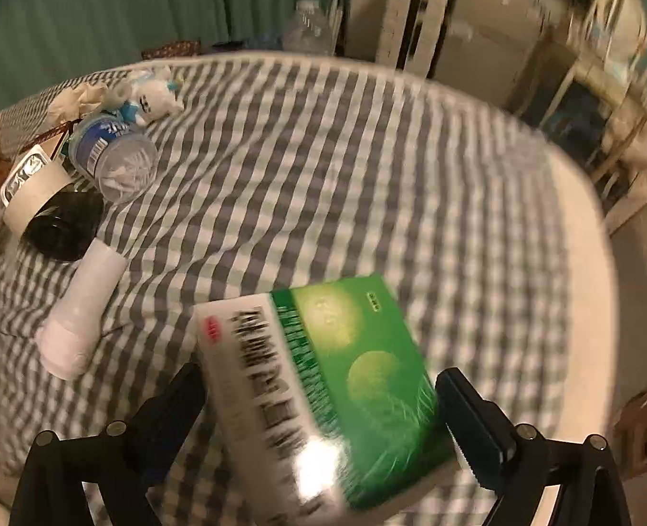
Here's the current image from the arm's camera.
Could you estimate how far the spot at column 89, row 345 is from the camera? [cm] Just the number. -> 13.6
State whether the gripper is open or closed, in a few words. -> Open, around the box
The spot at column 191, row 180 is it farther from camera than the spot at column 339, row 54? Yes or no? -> No
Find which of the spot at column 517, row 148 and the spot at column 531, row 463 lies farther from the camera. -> spot at column 517, row 148
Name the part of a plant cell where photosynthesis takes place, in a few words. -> The chloroplast
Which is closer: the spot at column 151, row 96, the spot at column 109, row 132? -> spot at column 109, row 132
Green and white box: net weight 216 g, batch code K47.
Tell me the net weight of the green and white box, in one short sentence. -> The green and white box has a net weight of 216 g.
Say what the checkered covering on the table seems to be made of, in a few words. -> Woven fabric
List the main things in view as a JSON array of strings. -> ["green and white box", "checkered tablecloth", "round table", "white tube-shaped bottle", "clear container with blue label", "dark round object", "clear plastic bottle", "green curtain", "black gripper jaws"]
